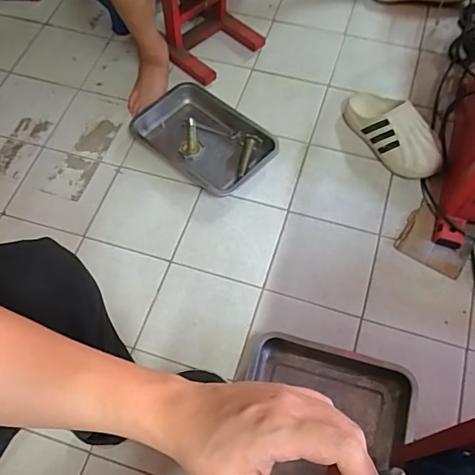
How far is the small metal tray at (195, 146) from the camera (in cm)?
106.2
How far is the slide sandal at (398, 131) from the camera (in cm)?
100.9
